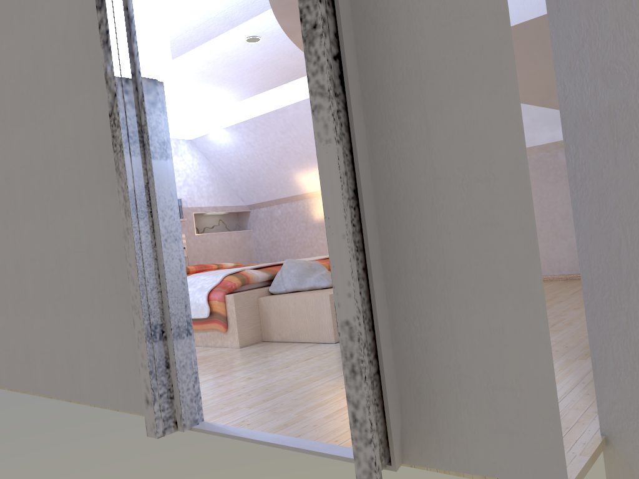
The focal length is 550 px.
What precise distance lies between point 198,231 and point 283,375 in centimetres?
502

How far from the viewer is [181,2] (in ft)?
12.5

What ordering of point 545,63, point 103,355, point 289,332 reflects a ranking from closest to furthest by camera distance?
point 103,355 < point 289,332 < point 545,63

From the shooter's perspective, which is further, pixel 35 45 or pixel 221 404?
pixel 35 45

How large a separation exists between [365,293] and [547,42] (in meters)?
3.90

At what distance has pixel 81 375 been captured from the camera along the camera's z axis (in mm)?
2684

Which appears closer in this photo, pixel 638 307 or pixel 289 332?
pixel 638 307

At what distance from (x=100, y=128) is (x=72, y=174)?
1.09 ft

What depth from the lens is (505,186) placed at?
1288 mm

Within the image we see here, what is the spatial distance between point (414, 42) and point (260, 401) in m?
1.55

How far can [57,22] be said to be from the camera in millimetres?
2593

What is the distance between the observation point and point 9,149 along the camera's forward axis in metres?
3.04

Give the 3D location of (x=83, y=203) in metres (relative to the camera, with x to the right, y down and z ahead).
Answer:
(-1.09, -0.17, 2.55)

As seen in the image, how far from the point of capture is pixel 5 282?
319cm

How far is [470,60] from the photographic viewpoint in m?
1.32

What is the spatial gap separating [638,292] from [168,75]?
6.48 feet

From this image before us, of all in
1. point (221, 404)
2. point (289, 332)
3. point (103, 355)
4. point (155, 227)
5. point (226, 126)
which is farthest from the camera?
point (226, 126)

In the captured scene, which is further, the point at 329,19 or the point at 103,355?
the point at 103,355

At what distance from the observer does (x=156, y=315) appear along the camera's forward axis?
202cm

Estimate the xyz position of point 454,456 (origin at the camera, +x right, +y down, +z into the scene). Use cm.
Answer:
(35, 56, 142)

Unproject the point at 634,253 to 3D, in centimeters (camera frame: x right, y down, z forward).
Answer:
(82, 4, 144)

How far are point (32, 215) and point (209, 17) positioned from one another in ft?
6.68

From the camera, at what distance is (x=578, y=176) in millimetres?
1515
